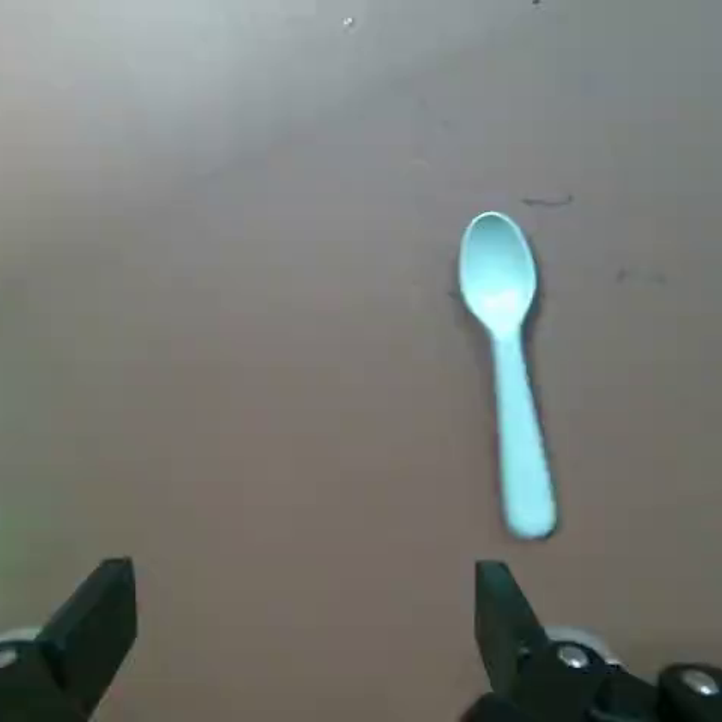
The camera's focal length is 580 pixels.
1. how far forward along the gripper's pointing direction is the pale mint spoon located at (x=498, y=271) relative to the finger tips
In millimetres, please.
The pale mint spoon located at (x=498, y=271): 119 millimetres.
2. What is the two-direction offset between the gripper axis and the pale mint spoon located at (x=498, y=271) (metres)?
Move the gripper 0.079 metres to the right and 0.083 metres up.
